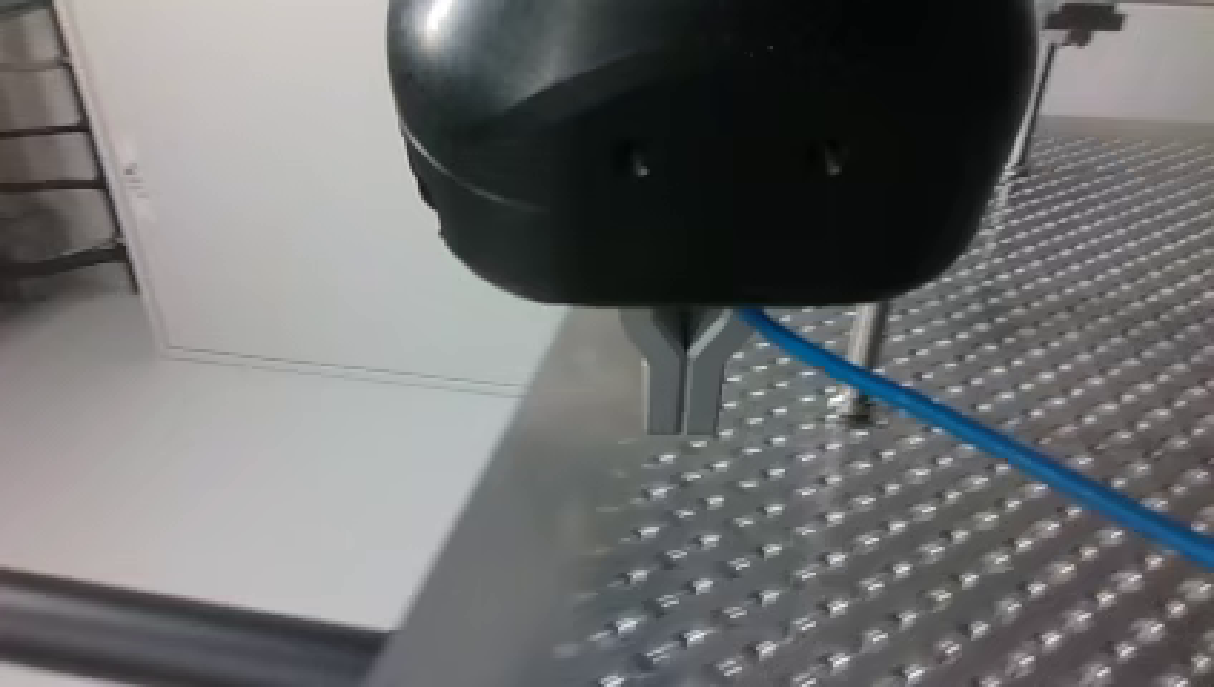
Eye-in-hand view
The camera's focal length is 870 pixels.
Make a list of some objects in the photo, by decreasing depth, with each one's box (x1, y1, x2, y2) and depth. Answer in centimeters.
metal post: [836, 301, 890, 421], 32.5 cm
metal post: [0, 570, 387, 687], 28.4 cm

